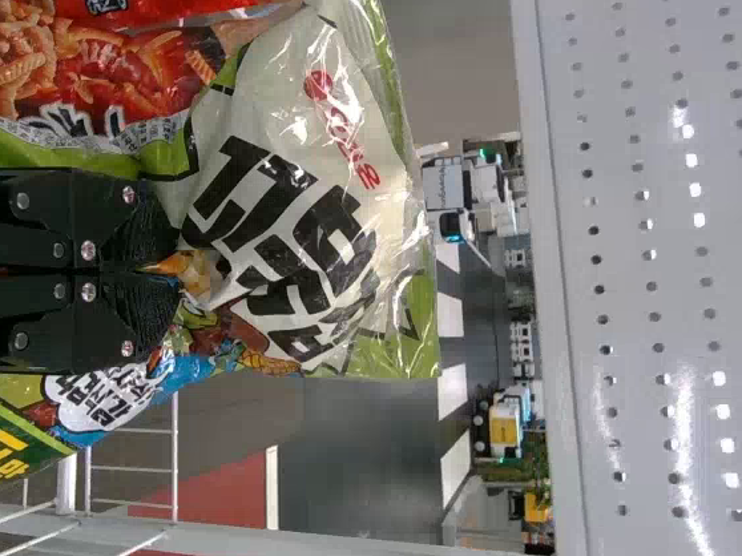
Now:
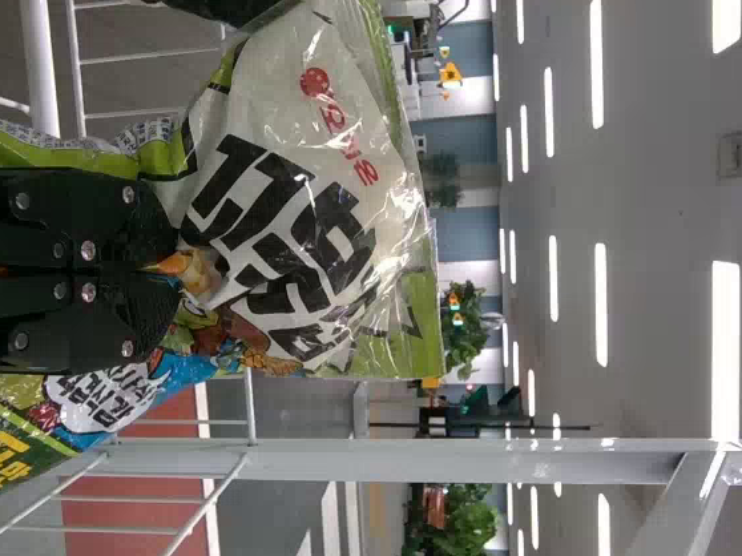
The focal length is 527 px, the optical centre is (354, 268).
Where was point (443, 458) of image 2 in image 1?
[297, 547]
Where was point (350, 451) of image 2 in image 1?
[234, 535]
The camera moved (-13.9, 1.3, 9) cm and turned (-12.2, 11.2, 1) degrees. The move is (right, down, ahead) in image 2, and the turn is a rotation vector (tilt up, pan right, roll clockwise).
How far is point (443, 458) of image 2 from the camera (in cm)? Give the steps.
Same point in image 1: (297, 547)
Lens distortion: small
With the camera's turn undone = (297, 547) rotated by (12.2, -11.2, -1) degrees = (202, 425)
Parallax in x = 202 − 443 = -241 px
Pixels from centre = 202 − 354 = -152 px
Depth = (focal length × move right − pixels from centre × move ahead) ÷ parallax = (527 × (-13.9) − (-152) × 9) ÷ (-241) = (-7325.3 − (-1368)) ÷ (-241) = -5957.3 ÷ (-241) = 24.7 cm
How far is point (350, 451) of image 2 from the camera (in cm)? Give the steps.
Same point in image 1: (234, 535)
Lens distortion: small
With the camera's turn undone = (234, 535) rotated by (12.2, -11.2, -1) degrees = (138, 420)
Parallax in x = 138 − 350 = -212 px
Pixels from centre = 138 − 354 = -216 px
Depth = (focal length × move right − pixels from centre × move ahead) ÷ parallax = (527 × (-13.9) − (-216) × 9) ÷ (-212) = (-7325.3 − (-1944)) ÷ (-212) = -5381.3 ÷ (-212) = 25.4 cm
